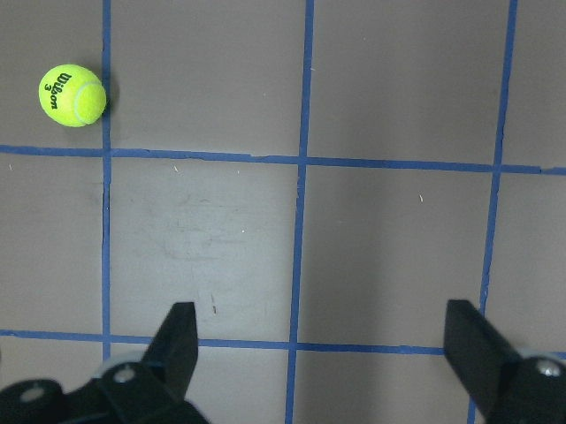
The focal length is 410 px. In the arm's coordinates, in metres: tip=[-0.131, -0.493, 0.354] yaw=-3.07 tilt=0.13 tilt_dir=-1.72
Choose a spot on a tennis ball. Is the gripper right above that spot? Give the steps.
Tennis ball: at (72, 92)
Where the gripper would land: (298, 218)
Gap right in the image ≈ -0.241 m
Gap up in the image ≈ 0.145 m
Image right, in the arm's axes = (cos(yaw), sin(yaw)) = (cos(-3.07), sin(-3.07)) = (-0.997, -0.072)
Image up, in the arm's axes = (-sin(yaw), cos(yaw)) = (0.072, -0.997)
Move = gap right × image right + gap up × image up = -0.241 × (-0.997, -0.072) + 0.145 × (0.072, -0.997) = (0.251, -0.127) m
Goal = tip + move = (-0.131, -0.493) + (0.251, -0.127) = (0.120, -0.620) m
Distance to move = √(0.251² + (-0.127)²) = 0.281 m
Lined up (within 0.02 m)? 0.281 ≥ 0.02, so no
